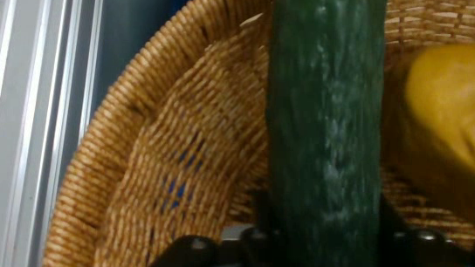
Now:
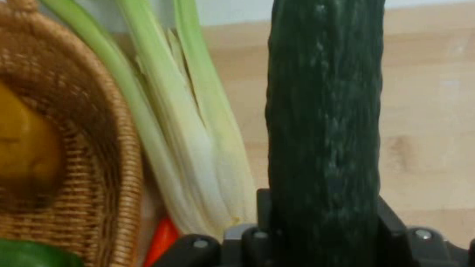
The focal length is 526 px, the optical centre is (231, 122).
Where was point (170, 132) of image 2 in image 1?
out of view
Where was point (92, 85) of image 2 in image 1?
out of view
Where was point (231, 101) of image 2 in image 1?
out of view
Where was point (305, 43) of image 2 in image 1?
moved
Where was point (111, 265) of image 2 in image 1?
out of view
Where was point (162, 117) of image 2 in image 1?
out of view
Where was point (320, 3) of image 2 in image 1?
moved
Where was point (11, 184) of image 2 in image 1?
out of view
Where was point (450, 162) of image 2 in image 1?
out of view
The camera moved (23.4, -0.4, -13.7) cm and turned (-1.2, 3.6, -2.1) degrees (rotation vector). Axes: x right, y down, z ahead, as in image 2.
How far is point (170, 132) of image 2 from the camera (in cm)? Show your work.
Same point in image 1: out of view, so can't triangulate
Estimated depth ≈ 33.3 cm
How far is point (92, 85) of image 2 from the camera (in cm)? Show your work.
Same point in image 1: out of view, so can't triangulate
Estimated depth ≈ 32.6 cm
